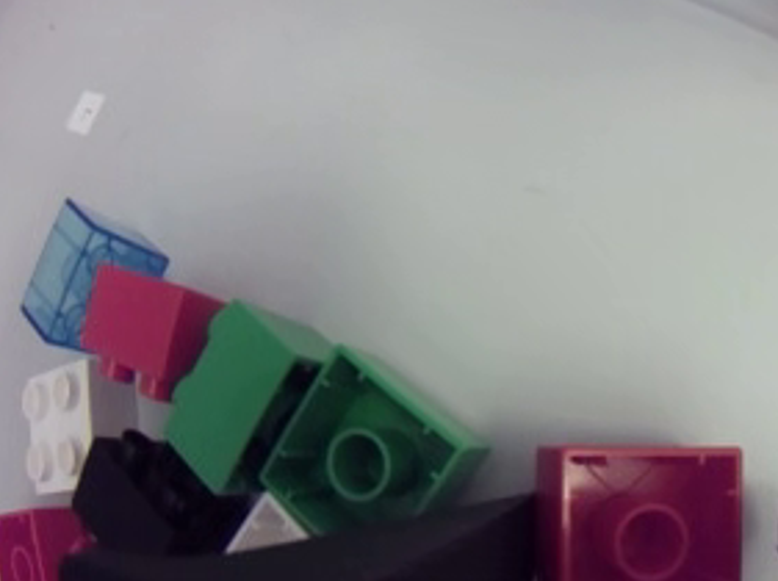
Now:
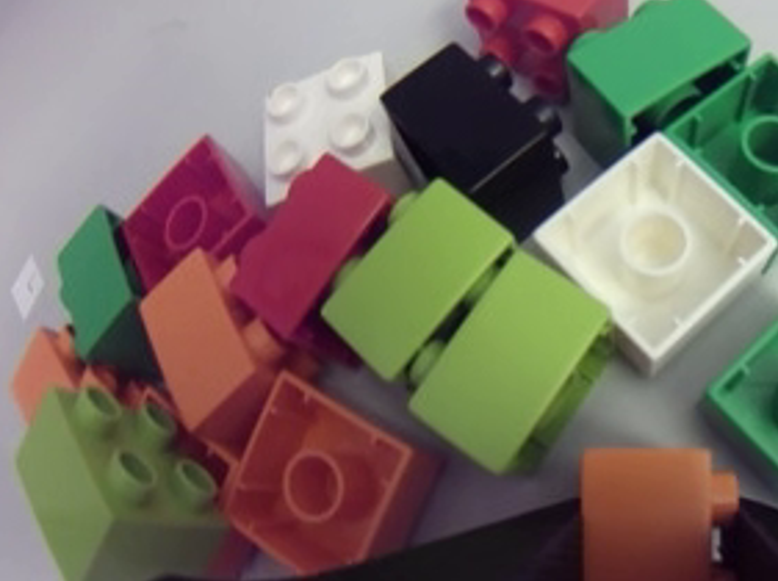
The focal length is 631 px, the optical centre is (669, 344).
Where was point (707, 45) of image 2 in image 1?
[260, 375]
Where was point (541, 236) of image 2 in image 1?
out of view
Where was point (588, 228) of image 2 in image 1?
out of view
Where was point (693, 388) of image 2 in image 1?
out of view
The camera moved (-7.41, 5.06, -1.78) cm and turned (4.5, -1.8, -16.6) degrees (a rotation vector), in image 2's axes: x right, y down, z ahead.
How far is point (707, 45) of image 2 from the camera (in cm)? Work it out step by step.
Match in image 1: (260, 375)
Lens distortion: too large to triangulate
Depth: about 11.1 cm
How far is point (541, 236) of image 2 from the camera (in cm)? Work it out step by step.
Match in image 1: out of view, so can't triangulate
Depth: about 10.8 cm
